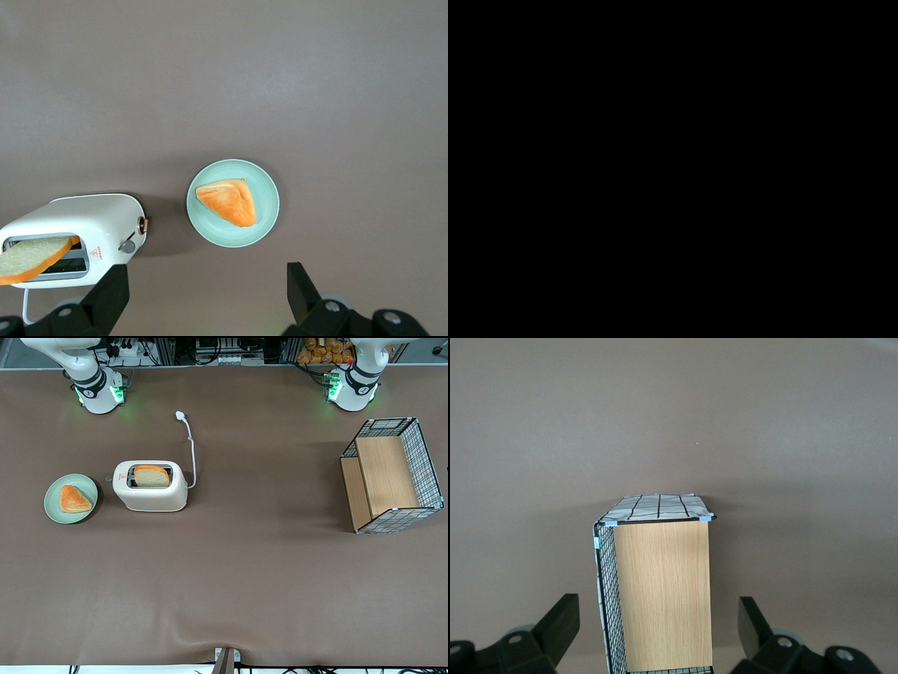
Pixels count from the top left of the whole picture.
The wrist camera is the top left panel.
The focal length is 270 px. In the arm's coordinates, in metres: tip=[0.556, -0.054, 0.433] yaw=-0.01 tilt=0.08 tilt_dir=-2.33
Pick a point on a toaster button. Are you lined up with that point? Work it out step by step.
Toaster button: pixel (127, 246)
Where the gripper would land: (234, 155)
Gap right in the picture ≈ -0.187 m
Gap up in the picture ≈ -0.137 m
Picture right, in the arm's axes = (cos(yaw), sin(yaw)) = (cos(-0.01), sin(-0.01)) = (1.000, -0.010)
Picture up, in the arm's axes = (-sin(yaw), cos(yaw)) = (0.010, 1.000)
Move = gap right × picture right + gap up × picture up = -0.187 × (1.000, -0.010) + (-0.137) × (0.010, 1.000) = (-0.188, -0.135) m
New position = tip + move = (0.556, -0.054) + (-0.188, -0.135) = (0.368, -0.189) m
Length of the move = √((-0.188)² + (-0.135)²) = 0.231 m
Lined up (within 0.02 m)? 0.231 ≥ 0.02, so no
